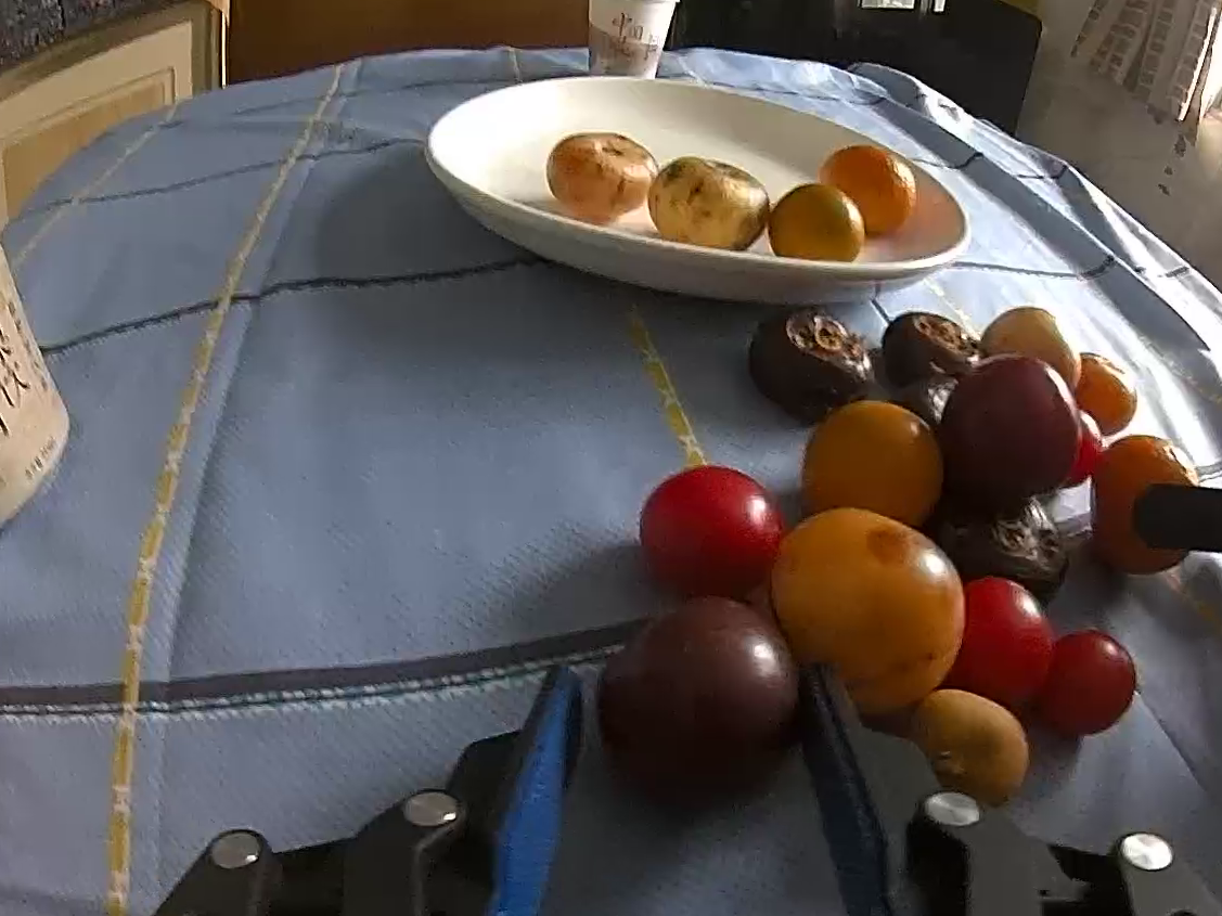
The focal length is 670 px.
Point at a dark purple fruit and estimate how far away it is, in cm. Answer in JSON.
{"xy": [698, 727], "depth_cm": 10.6}
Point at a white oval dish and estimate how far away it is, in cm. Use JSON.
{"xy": [503, 164], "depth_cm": 28.2}
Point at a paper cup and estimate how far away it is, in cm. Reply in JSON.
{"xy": [630, 28], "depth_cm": 40.6}
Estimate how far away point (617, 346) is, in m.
0.22
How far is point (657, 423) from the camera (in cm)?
19.7
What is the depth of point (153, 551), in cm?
13.7
